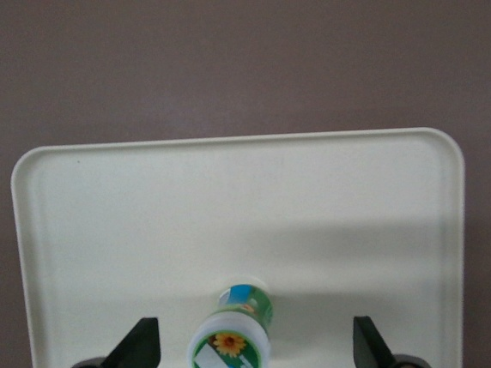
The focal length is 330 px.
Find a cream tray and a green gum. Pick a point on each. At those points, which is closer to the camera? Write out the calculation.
Cream tray: at (360, 223), depth ≈ 28.8 cm
Green gum: at (230, 344), depth ≈ 21.7 cm
Comparison: 21.7 < 28.8
Answer: green gum
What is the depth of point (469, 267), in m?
0.289
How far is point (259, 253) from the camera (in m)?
0.294
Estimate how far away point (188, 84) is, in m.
0.285
